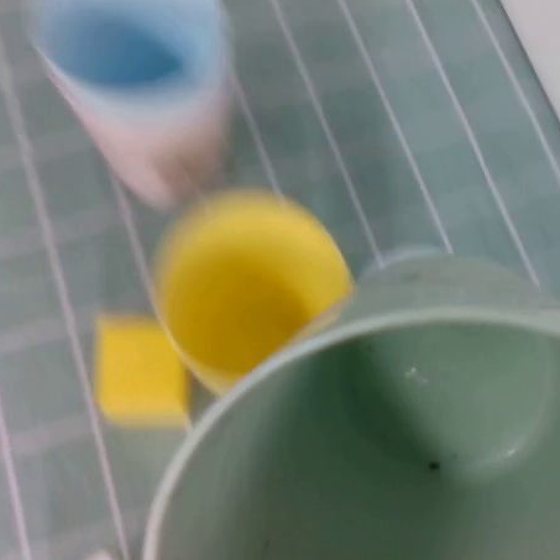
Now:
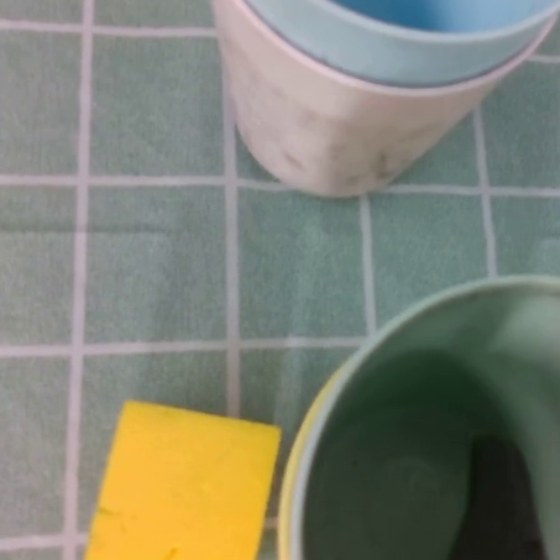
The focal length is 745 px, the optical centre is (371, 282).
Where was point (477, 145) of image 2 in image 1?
[257, 142]
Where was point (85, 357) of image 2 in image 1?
[72, 312]
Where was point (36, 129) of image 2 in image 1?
[11, 207]
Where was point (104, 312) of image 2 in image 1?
[75, 287]
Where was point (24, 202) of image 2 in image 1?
[16, 245]
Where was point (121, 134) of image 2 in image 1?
[56, 196]
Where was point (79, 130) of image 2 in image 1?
[34, 201]
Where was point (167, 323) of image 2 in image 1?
[110, 284]
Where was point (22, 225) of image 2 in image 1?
[19, 257]
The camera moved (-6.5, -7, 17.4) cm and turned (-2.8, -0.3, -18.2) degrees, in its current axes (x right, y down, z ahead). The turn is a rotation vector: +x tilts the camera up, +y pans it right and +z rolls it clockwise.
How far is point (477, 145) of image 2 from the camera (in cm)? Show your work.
Match in image 1: (257, 142)
Lens distortion: small
With the camera's turn undone = (257, 142) rotated by (2.8, 0.3, 18.2) degrees = (315, 76)
Shift in x = 315 - 477 = -162 px
Pixels from centre = 315 - 371 = -56 px
Depth = (focal length × move right - pixels from centre × move ahead) / shift = (745 × (-6.5) - (-56) × 17.4) / (-162) = (-4842.5 - (-974.4)) / (-162) = -3868.1 / (-162) = 23.9 cm
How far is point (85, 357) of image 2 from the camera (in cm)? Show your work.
Match in image 1: (72, 312)
Lens distortion: small
With the camera's turn undone = (72, 312) rotated by (2.8, 0.3, 18.2) degrees = (87, 182)
Shift in y = 182 - 357 = -175 px
Pixels from centre = 182 - 282 = -100 px
Depth = (focal length × move down - pixels from centre × move ahead) / shift = (745 × (-7) - (-100) × 17.4) / (-175) = (-5215 - (-1740)) / (-175) = -3475 / (-175) = 19.9 cm
